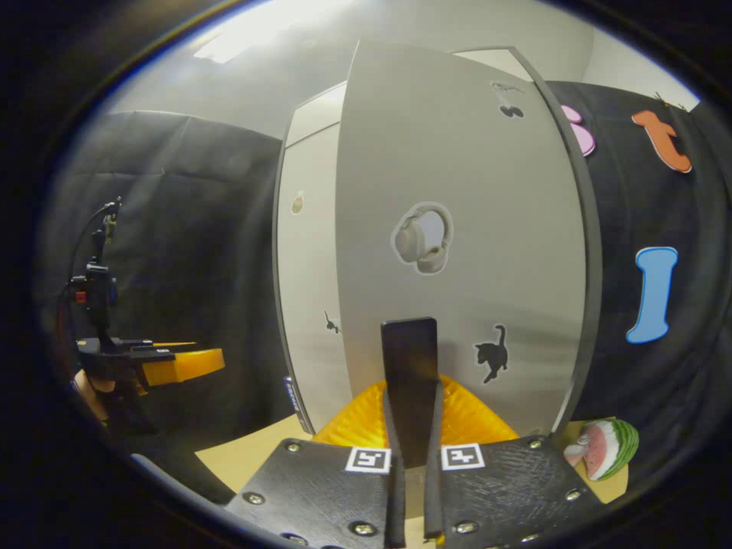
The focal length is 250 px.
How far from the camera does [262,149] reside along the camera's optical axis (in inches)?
32.62

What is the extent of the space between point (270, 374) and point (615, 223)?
1.228 m

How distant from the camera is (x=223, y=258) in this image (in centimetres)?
78.1

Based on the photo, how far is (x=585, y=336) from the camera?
171 mm

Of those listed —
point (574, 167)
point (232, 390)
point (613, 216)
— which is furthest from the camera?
point (232, 390)

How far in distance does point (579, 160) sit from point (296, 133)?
1.681ft

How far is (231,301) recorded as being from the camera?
783mm

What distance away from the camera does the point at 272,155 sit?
844 millimetres

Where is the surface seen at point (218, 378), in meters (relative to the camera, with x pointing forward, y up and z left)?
(0.676, -0.399, 0.546)

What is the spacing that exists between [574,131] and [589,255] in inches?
22.69

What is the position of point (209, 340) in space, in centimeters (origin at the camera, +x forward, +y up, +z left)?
(64.3, -22.8, 51.8)

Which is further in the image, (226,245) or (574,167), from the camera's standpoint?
(226,245)

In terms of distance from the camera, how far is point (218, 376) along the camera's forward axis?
0.679 m

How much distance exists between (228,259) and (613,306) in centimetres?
121.7

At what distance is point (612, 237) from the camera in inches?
14.41

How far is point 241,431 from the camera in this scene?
0.657 metres

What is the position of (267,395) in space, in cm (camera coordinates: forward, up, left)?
(77.3, -50.7, 40.1)

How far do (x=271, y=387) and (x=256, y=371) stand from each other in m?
0.092

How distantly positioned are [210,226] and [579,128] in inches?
48.30

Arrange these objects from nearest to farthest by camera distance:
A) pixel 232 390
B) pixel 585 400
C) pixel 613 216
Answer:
pixel 613 216
pixel 585 400
pixel 232 390

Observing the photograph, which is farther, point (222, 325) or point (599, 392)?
point (222, 325)

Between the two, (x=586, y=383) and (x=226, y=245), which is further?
(x=226, y=245)

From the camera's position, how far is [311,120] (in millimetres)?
406
